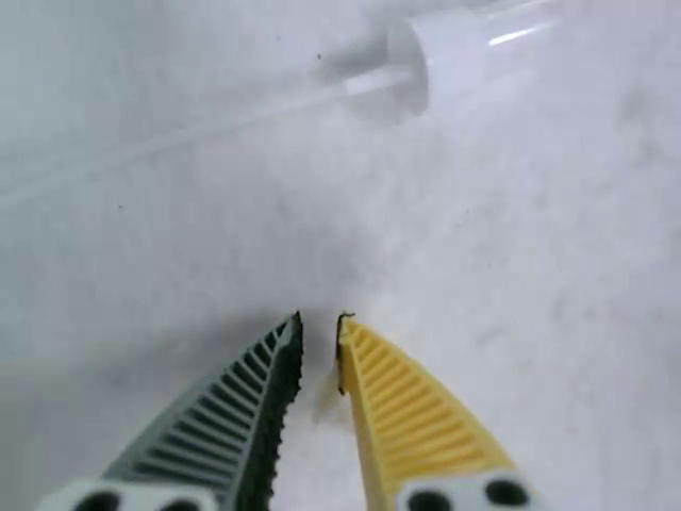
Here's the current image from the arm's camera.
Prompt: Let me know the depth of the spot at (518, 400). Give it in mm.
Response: Its depth is about 141 mm.

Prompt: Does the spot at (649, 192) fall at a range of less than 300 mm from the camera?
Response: yep

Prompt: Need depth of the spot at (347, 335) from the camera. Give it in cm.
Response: Depth: 12 cm.

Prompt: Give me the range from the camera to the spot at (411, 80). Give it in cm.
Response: Depth: 14 cm.

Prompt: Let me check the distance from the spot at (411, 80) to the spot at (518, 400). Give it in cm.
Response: It's about 10 cm.

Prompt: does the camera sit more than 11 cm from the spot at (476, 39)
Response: yep

